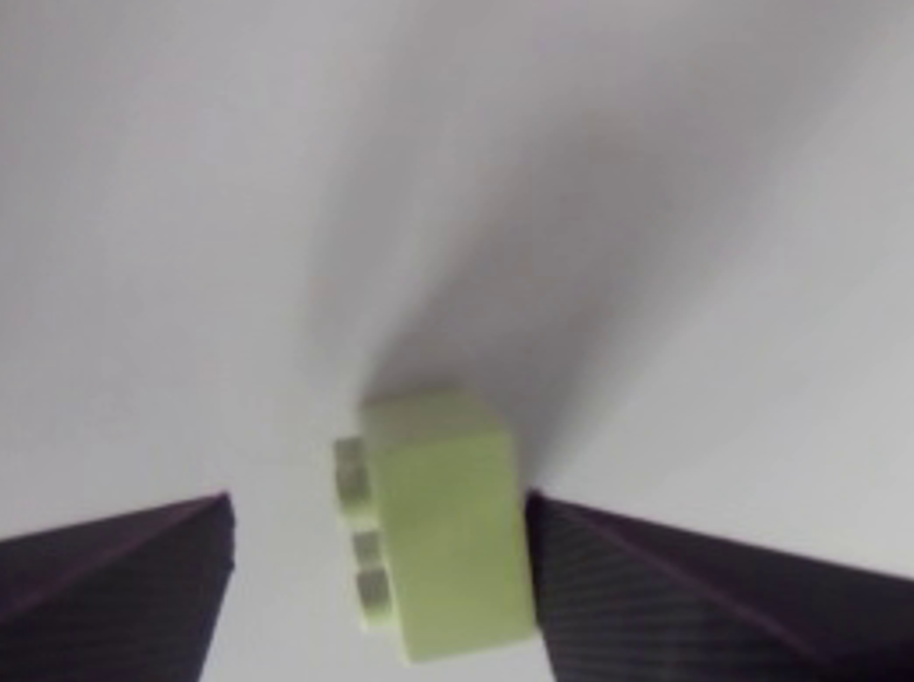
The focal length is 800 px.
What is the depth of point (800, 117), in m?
0.133
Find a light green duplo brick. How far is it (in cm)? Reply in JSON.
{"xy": [439, 529], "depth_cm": 10.0}
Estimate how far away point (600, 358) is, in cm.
13.3
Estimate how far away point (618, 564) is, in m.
0.078
